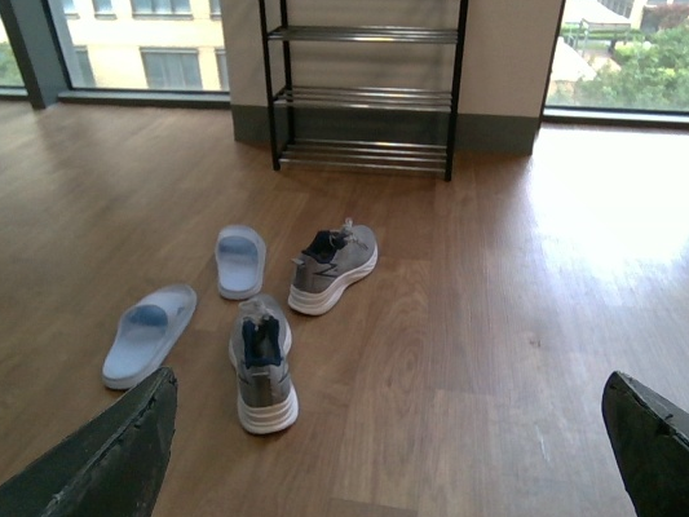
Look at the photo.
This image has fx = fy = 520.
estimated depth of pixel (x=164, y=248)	45.3 inches
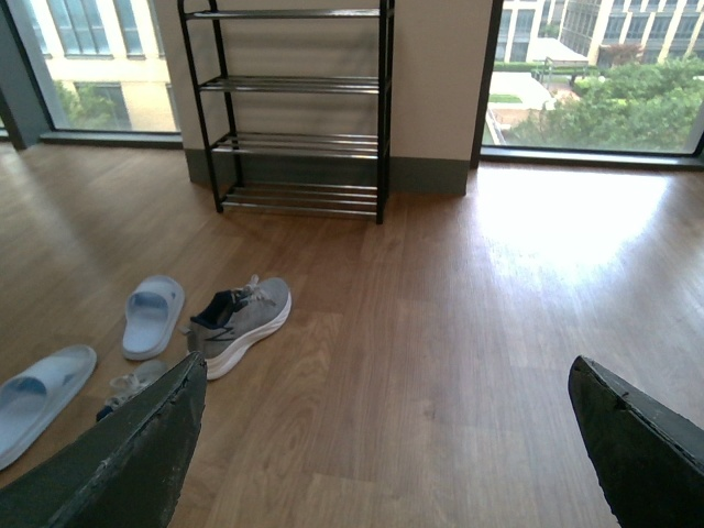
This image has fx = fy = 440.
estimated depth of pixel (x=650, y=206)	53.8 inches
